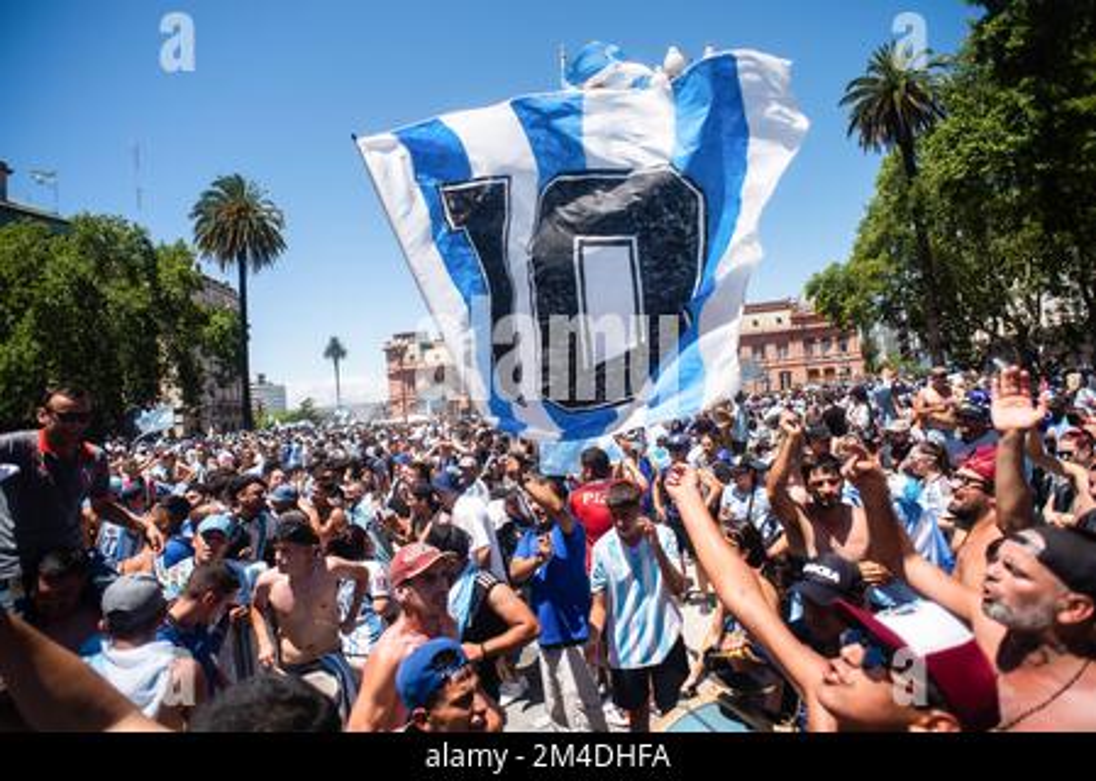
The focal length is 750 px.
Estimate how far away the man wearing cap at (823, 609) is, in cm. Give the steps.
Edge pixels: (829, 553), (829, 654)
Physical span ≈ 38.3 cm
Span in the image = 654 - 553 = 101 px
Depth = focal length * physical span / span in the image = 750 * 38.3 / 101 = 284.4 cm
